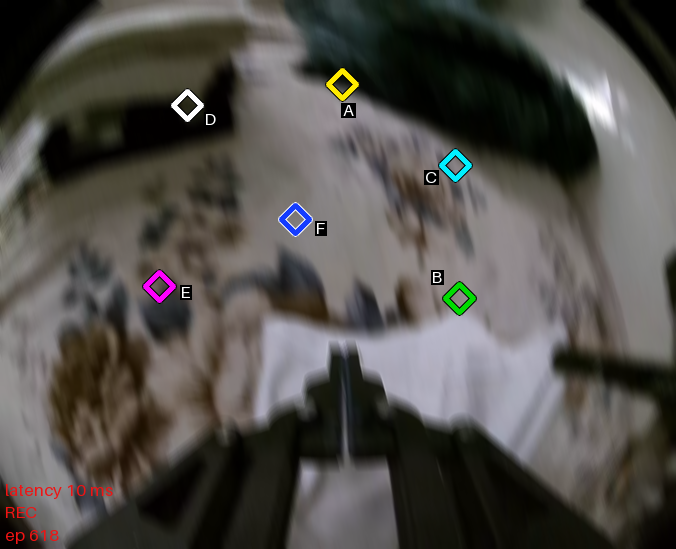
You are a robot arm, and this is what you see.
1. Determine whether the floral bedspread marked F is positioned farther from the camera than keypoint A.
no
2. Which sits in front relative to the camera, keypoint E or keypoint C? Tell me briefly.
Keypoint E is the nearer one.
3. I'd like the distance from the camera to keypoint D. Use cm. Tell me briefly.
About 20.7 centimeters from the camera.
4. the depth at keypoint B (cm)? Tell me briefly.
Maybe 26.4 centimeters.
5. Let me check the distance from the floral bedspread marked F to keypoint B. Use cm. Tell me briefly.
They're about 19.4 centimeters apart.
